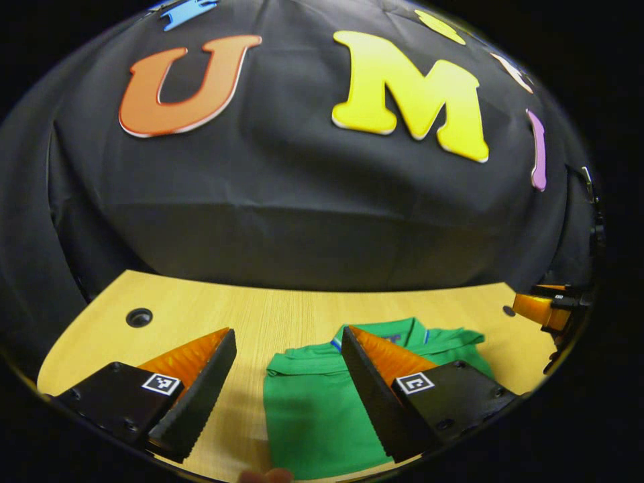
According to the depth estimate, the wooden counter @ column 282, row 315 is 13.3 inches from the camera.
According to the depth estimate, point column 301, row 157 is 12.2 inches from the camera.
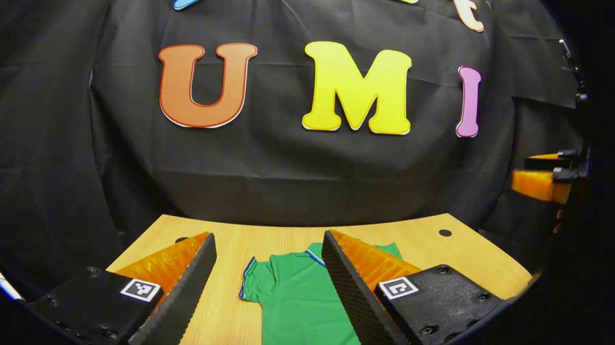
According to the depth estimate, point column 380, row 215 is 28.4 inches from the camera.
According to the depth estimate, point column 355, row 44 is 21.7 inches from the camera.
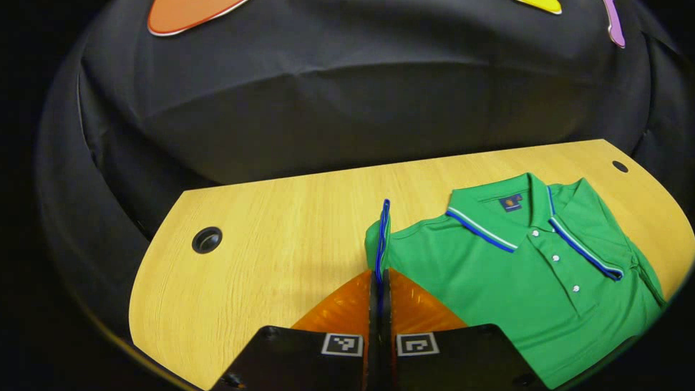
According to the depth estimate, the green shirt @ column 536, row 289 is 5.7 inches from the camera.
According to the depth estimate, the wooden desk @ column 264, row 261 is 9.6 inches from the camera.
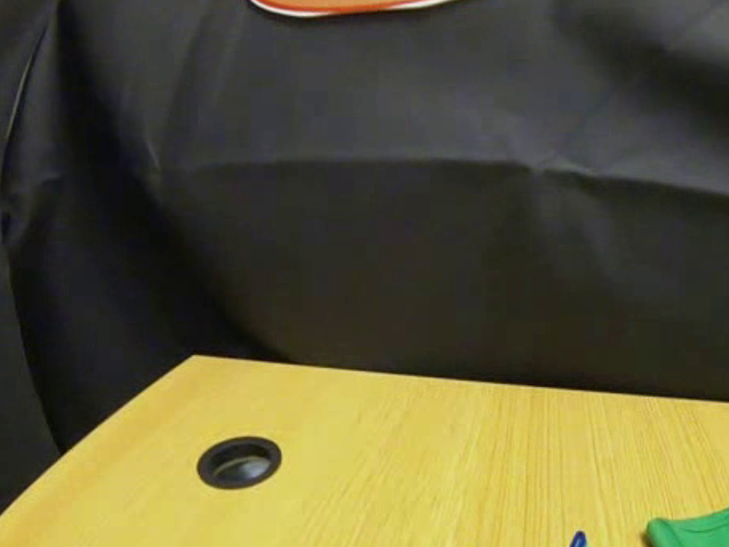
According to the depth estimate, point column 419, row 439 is 11.9 inches from the camera.
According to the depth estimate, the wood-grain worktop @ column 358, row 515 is 9.1 inches from the camera.
